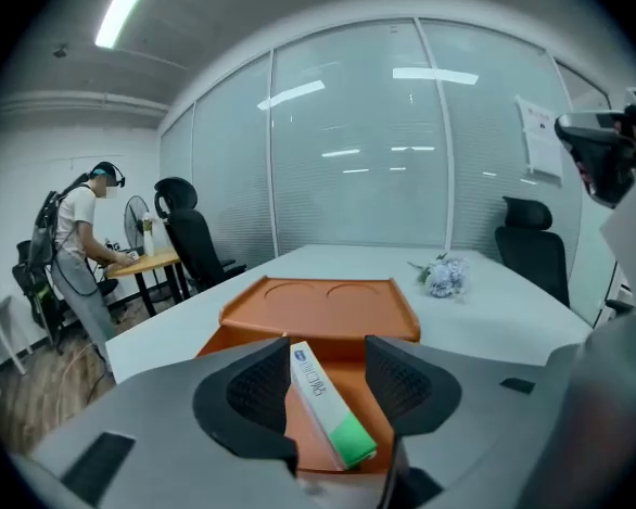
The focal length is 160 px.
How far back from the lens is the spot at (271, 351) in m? The camera is 0.071 m from the spot at (271, 351).
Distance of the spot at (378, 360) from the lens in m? 0.074 m, roughly.
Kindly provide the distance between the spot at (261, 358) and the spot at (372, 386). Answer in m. roughly 0.069 m
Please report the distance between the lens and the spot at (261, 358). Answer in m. The spot at (261, 358) sits about 0.062 m away.
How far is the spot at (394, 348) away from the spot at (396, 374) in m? They're about 0.012 m apart.
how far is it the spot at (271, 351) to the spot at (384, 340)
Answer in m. 0.059 m or so.
